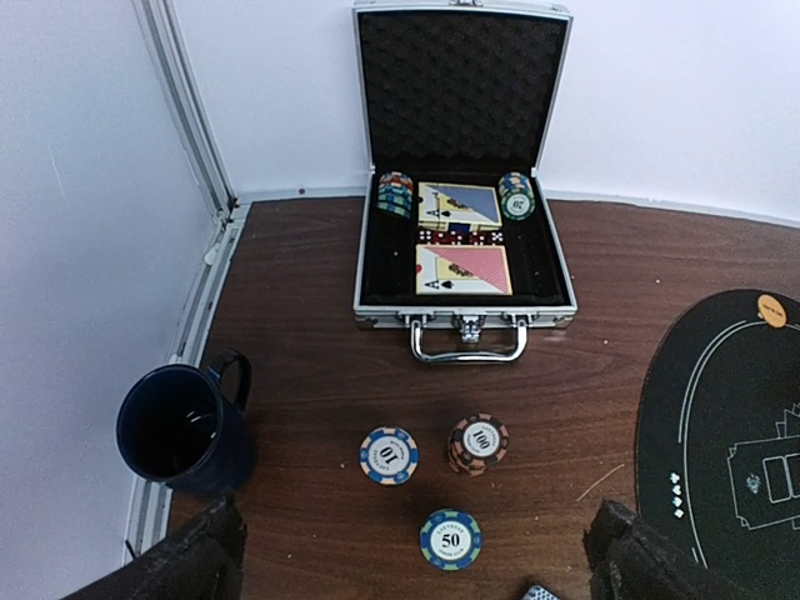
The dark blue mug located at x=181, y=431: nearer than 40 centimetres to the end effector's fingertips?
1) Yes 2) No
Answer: 1
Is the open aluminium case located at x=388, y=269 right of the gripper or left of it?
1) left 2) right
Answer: 1
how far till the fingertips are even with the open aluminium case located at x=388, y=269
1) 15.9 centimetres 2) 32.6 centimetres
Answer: 2
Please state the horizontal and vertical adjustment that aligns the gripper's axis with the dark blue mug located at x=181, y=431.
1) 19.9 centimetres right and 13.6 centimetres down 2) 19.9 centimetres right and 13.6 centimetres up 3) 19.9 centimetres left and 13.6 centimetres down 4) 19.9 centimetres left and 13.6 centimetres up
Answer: 3
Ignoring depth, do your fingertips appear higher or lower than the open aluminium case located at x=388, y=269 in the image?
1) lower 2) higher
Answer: 1
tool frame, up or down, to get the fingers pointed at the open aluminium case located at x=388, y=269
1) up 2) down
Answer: 2
